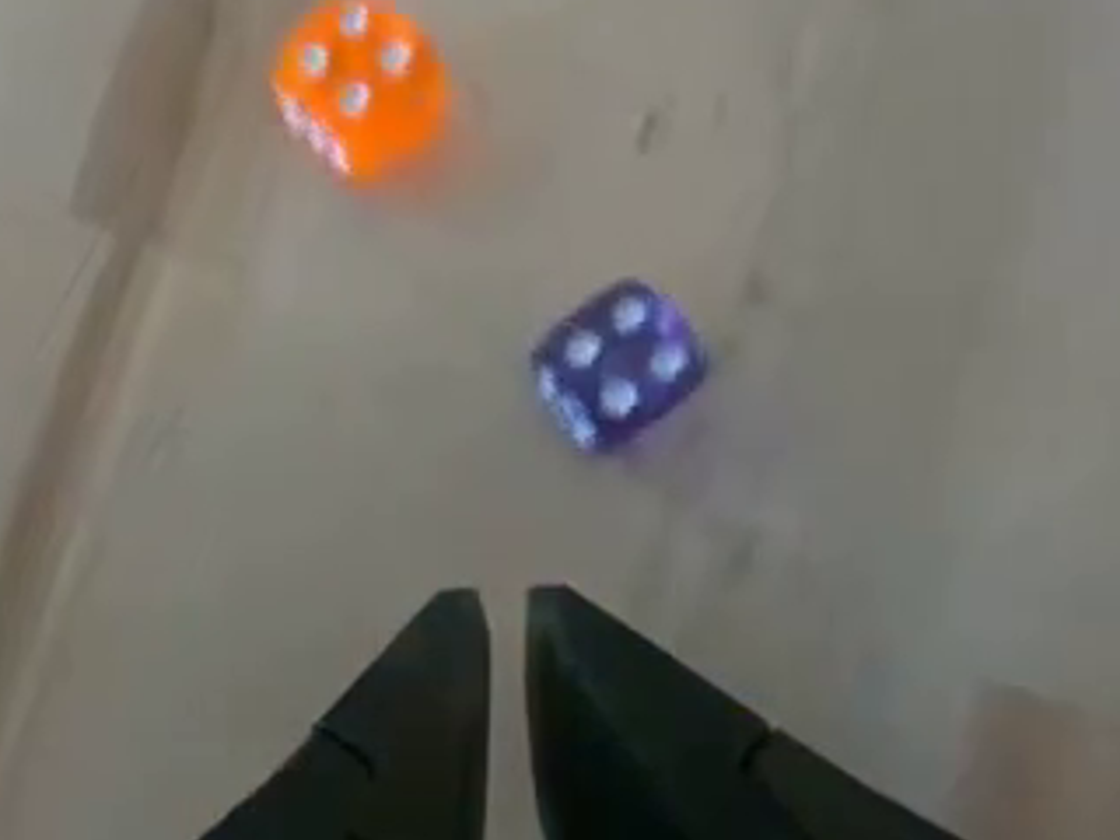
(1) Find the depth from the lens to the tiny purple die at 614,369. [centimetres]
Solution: Roughly 11.3 centimetres from the viewpoint.
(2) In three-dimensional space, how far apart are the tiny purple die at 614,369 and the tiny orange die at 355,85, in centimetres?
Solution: 3.9 centimetres or so.
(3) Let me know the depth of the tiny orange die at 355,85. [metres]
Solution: Depth: 0.116 metres.
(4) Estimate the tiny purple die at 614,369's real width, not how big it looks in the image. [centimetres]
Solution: That'd be about 1.6 centimetres.
